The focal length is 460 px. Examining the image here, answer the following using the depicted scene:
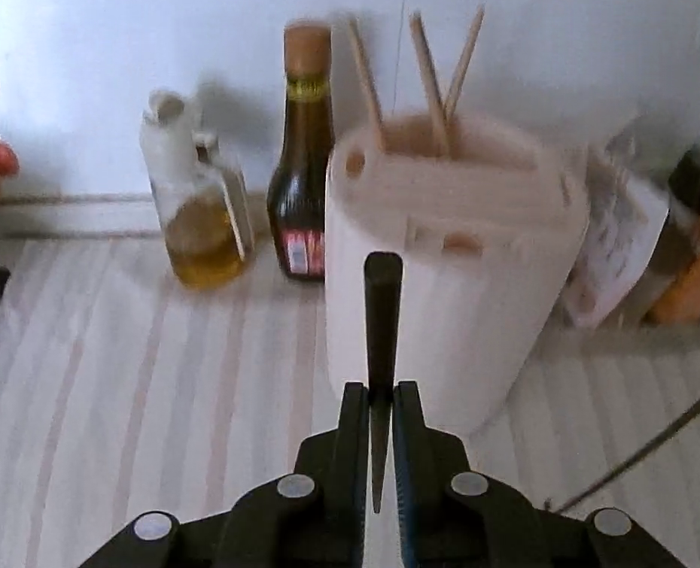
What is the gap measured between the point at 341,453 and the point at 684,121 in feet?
1.48

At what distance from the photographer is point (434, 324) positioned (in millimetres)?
225

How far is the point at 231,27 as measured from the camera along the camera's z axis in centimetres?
30.6

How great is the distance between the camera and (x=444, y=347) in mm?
239

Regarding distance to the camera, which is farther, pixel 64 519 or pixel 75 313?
pixel 75 313

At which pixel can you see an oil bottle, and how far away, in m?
[200,208], 0.362 m

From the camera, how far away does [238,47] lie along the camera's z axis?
320mm

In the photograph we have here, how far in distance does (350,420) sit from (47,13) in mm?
405

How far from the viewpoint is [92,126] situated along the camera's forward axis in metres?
0.38

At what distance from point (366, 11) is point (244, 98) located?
0.13 m

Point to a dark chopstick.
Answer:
[382,320]

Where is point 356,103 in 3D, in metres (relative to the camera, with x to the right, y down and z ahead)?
(0.004, -0.149, 0.361)

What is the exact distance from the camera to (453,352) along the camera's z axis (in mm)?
243

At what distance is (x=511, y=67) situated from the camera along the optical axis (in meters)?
0.32

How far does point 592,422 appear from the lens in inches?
13.74

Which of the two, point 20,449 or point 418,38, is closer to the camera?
point 418,38

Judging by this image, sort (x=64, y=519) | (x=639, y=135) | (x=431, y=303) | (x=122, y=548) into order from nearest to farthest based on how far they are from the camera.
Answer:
(x=122, y=548) < (x=431, y=303) < (x=64, y=519) < (x=639, y=135)

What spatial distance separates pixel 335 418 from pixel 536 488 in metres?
0.17

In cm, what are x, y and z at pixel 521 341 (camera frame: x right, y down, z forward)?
(10.2, 3.5, 26.1)

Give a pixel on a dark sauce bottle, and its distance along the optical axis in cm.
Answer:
(303,162), 33.9 cm

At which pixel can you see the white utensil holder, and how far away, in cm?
(448, 305), 21.2 cm
